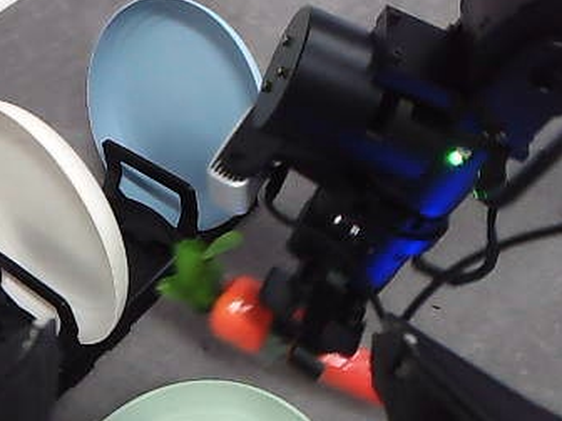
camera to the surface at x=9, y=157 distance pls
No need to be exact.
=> about 56 cm
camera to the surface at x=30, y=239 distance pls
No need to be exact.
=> about 59 cm
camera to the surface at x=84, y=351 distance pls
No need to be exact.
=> about 58 cm
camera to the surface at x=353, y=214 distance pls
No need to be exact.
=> about 42 cm
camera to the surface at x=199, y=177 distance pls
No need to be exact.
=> about 64 cm
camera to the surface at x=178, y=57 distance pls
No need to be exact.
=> about 64 cm
